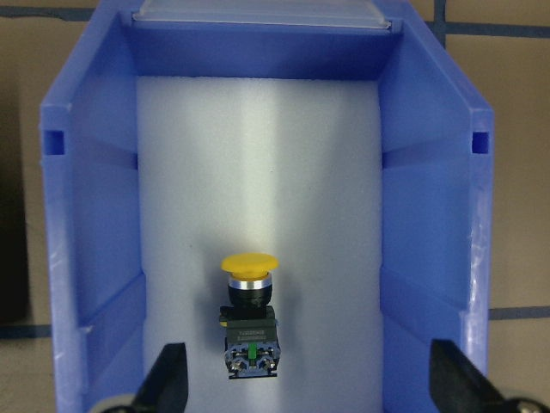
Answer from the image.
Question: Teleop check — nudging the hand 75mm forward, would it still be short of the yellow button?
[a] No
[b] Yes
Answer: b

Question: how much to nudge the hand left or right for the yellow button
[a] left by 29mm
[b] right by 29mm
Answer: a

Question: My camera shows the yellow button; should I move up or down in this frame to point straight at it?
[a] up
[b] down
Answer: a

